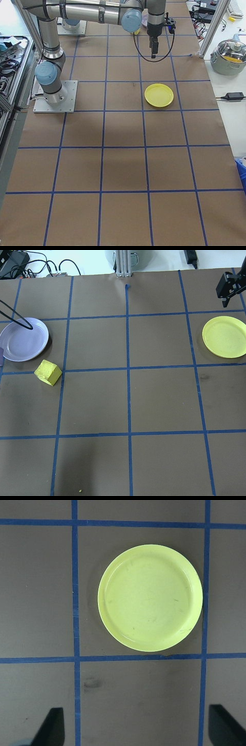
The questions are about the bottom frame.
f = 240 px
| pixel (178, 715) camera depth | 46.3 cm. |
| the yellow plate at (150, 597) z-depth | 43.1 cm. |
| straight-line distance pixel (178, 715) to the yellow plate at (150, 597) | 23.6 cm. |
